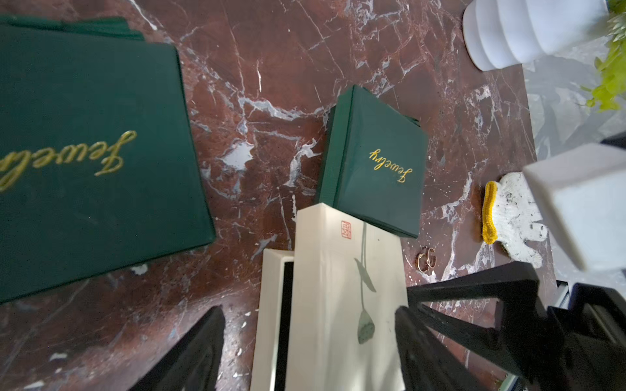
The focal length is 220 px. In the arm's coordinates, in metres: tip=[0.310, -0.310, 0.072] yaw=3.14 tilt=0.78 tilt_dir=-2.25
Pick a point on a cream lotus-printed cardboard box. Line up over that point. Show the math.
Cream lotus-printed cardboard box: at (349, 295)
Spot straight below the gripper: (301, 311)
Error right in the image ≈ 0.025 m
Error up in the image ≈ 0.004 m
Image right, in the arm's axes = (cos(yaw), sin(yaw)) = (cos(3.14), sin(3.14)) = (-1.000, 0.002)
Image up, in the arm's axes = (-sin(yaw), cos(yaw)) = (-0.002, -1.000)
Move = error right · image right + error up · image up = 0.025 · (-1.000, 0.002) + 0.004 · (-0.002, -1.000) = (-0.025, -0.004) m
New position = tip + move = (0.310, -0.310) + (-0.025, -0.004) = (0.285, -0.314) m
Length of the move = √((-0.025)² + (-0.004)²) = 0.025 m
Lined up already (within 0.02 m)? 0.025 ≥ 0.02, so no
